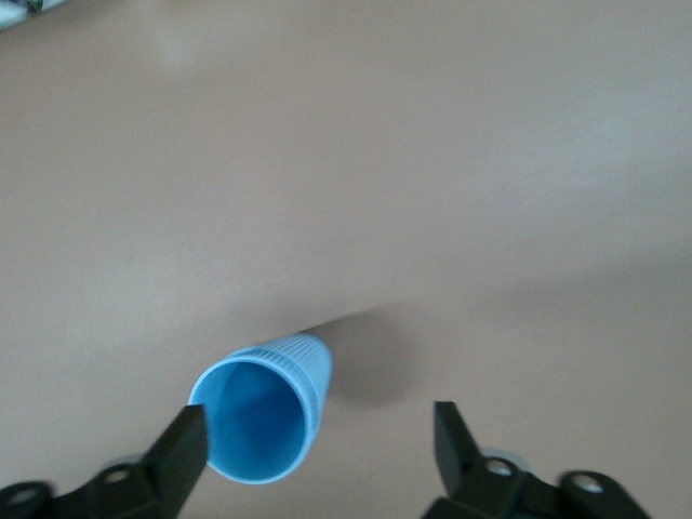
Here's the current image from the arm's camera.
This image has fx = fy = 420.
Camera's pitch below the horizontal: 80 degrees
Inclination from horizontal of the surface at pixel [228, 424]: 87 degrees
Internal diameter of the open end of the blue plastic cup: 7.2 cm
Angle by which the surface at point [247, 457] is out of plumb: 3 degrees
